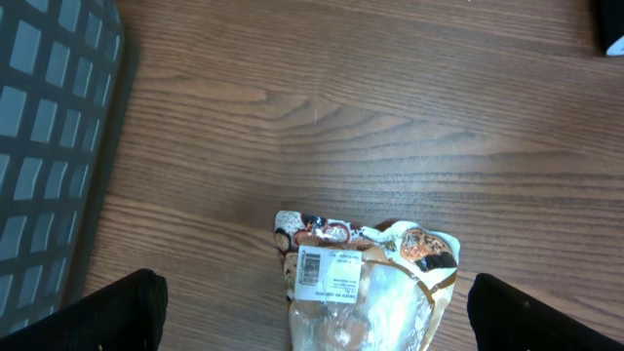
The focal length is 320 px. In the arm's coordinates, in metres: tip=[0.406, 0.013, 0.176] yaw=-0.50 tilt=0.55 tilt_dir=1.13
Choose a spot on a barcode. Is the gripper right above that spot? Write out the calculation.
Barcode: at (310, 257)
Where the gripper would land: (320, 237)
Error right in the image ≈ -0.008 m
Error up in the image ≈ -0.015 m
Image right, in the arm's axes = (cos(yaw), sin(yaw)) = (cos(-0.50), sin(-0.50)) = (0.878, -0.479)
Image up, in the arm's axes = (-sin(yaw), cos(yaw)) = (0.479, 0.878)
Move = error right × image right + error up × image up = -0.008 × (0.878, -0.479) + (-0.015) × (0.479, 0.878) = (-0.014, -0.009) m
Goal = tip + move = (0.406, 0.013) + (-0.014, -0.009) = (0.392, 0.004) m
Distance to move = √((-0.014)² + (-0.009)²) = 0.017 m
Lined up (within 0.02 m)? 0.017 < 0.02, so yes
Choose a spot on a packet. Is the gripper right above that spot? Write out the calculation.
Packet: at (369, 277)
Where the gripper would land: (320, 237)
Error right in the image ≈ 0.038 m
Error up in the image ≈ -0.030 m
Image right, in the arm's axes = (cos(yaw), sin(yaw)) = (cos(-0.50), sin(-0.50)) = (0.878, -0.479)
Image up, in the arm's axes = (-sin(yaw), cos(yaw)) = (0.479, 0.878)
Move = error right × image right + error up × image up = 0.038 × (0.878, -0.479) + (-0.030) × (0.479, 0.878) = (0.019, -0.045) m
Goal = tip + move = (0.406, 0.013) + (0.019, -0.045) = (0.425, -0.032) m
Distance to move = √(0.019² + (-0.045)²) = 0.049 m
Lined up (within 0.02 m)? 0.049 ≥ 0.02, so no
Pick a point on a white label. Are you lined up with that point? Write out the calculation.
White label: at (328, 266)
Where the gripper would land: (320, 237)
Error right in the image ≈ 0.006 m
Error up in the image ≈ -0.021 m
Image right, in the arm's axes = (cos(yaw), sin(yaw)) = (cos(-0.50), sin(-0.50)) = (0.878, -0.479)
Image up, in the arm's axes = (-sin(yaw), cos(yaw)) = (0.479, 0.878)
Move = error right × image right + error up × image up = 0.006 × (0.878, -0.479) + (-0.021) × (0.479, 0.878) = (-0.005, -0.021) m
Goal = tip + move = (0.406, 0.013) + (-0.005, -0.021) = (0.401, -0.008) m
Distance to move = √((-0.005)² + (-0.021)²) = 0.022 m
Lined up (within 0.02 m)? 0.022 ≥ 0.02, so no
